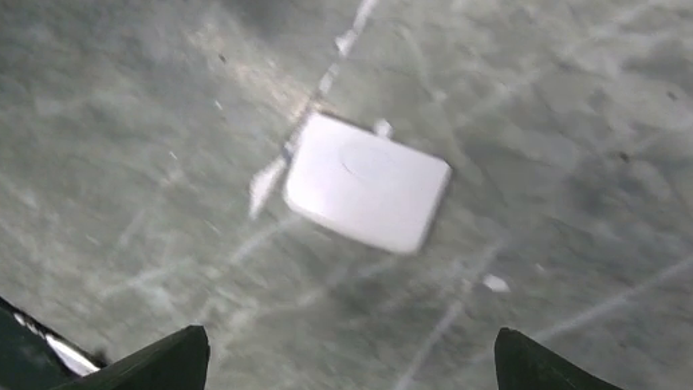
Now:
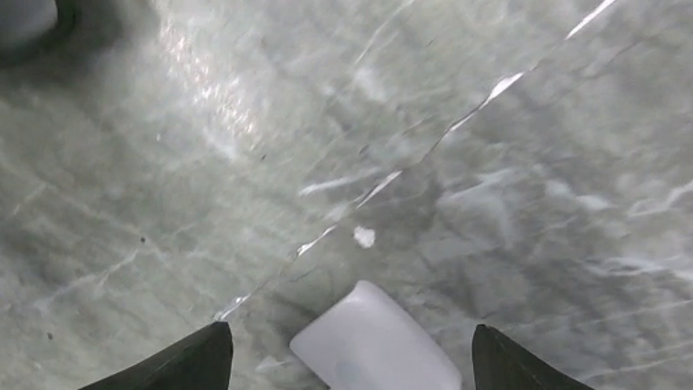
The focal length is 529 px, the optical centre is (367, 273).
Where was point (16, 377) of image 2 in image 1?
[198, 128]
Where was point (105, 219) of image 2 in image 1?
out of view
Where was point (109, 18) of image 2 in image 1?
out of view
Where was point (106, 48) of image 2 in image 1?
out of view
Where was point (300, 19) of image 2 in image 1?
out of view
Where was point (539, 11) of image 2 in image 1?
out of view
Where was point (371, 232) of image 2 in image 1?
out of view
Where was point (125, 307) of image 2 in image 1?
out of view
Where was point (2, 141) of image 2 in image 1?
out of view
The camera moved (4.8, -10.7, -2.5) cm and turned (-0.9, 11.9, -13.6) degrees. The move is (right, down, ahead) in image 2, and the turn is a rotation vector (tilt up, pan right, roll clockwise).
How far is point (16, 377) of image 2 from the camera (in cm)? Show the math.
Match in image 1: (198, 128)
Lens distortion: small
Without the rotation = (198, 128) rotated by (0.9, -11.9, 13.6) degrees = (112, 53)
Shift in y = 53 - 377 = -324 px
Pixels from centre = 53 - 273 = -220 px
Depth = (focal length × move down - pixels from centre × move ahead) / shift = (529 × (-10.7) - (-220) × (-2.5)) / (-324) = (-5660.3 - 550) / (-324) = -6210.3 / (-324) = 19.2 cm
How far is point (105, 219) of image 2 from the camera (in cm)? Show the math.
Match in image 1: out of view, so can't triangulate
Estimated depth ≈ 16.4 cm
